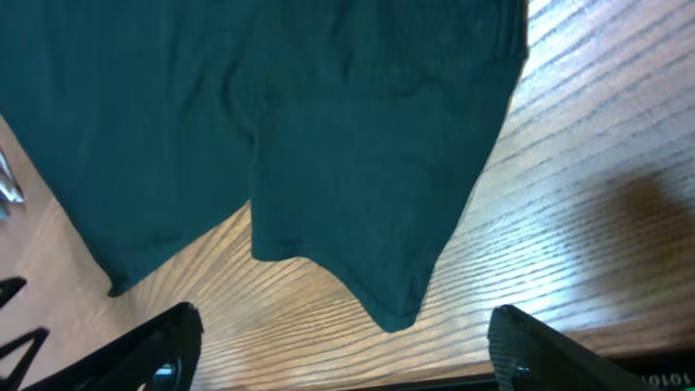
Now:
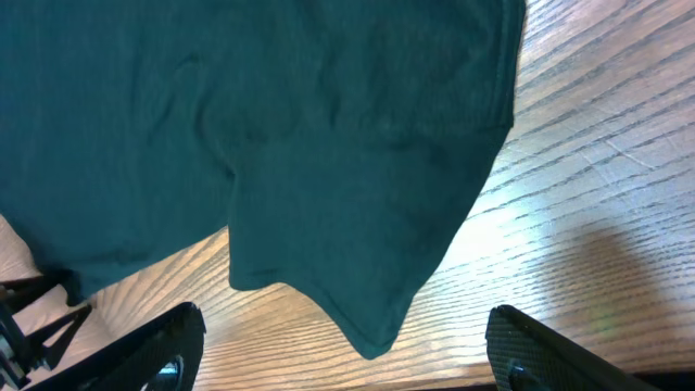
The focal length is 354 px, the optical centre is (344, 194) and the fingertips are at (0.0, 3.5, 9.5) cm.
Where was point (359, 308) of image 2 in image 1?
[379, 279]
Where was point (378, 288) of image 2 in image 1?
[395, 253]
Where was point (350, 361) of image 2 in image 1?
[373, 345]
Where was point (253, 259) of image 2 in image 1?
[274, 229]
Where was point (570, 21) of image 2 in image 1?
out of view
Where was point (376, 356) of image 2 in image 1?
[397, 331]
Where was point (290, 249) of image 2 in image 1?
[309, 217]
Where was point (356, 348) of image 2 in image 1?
[377, 321]
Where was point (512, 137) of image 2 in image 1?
[528, 72]
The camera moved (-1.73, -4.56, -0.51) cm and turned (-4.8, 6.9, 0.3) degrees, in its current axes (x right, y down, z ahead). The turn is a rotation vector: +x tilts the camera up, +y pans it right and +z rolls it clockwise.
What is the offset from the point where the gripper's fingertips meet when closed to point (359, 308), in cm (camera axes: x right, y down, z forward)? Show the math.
Same point in image 1: (379, 279)
Lens distortion: small
Without the rotation = (379, 279) rotated by (4.8, -6.9, -0.3) degrees = (336, 248)
Disparity in y = 248 - 308 = -60 px
Pixels from centre = 248 - 194 = 54 px
Depth = (focal length * move down - pixels from centre * move ahead) / disparity = (354 * (-4.56) - 54 * (-0.51)) / (-60) = (-1614.24 - (-27.54)) / (-60) = -1586.7 / (-60) = 26.4 cm
Right of the camera ≈ 1.2 cm
Down from the camera ≈ 8.6 cm
From the fingertips = (right, down, depth) - fingertips = (1.2, 8.6, 26.4) - (0.0, 3.5, 9.5) = (1.2, 5.1, 16.9) cm
If I closed now, would that point be between the fingertips? no
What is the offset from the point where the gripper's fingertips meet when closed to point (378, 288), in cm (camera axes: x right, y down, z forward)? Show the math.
Same point in image 1: (395, 253)
Lens distortion: small
Without the rotation = (395, 253) rotated by (4.8, -6.9, -0.3) degrees = (352, 222)
Disparity in y = 222 - 288 = -66 px
Pixels from centre = 222 - 194 = 28 px
Depth = (focal length * move down - pixels from centre * move ahead) / disparity = (354 * (-4.56) - 28 * (-0.51)) / (-66) = (-1614.24 - (-14.28)) / (-66) = -1599.96 / (-66) = 24.2 cm
Right of the camera = (x - centre x) * depth / focal length = (378 - 344) * 24.2 / 354 = 2.3 cm
Down from the camera = (y - centre y) * depth / focal length = (288 - 194) * 24.2 / 354 = 6.4 cm
From the fingertips = (right, down, depth) - fingertips = (2.3, 6.4, 24.2) - (0.0, 3.5, 9.5) = (2.3, 2.9, 14.7) cm
If I closed now, would that point be between the fingertips? no
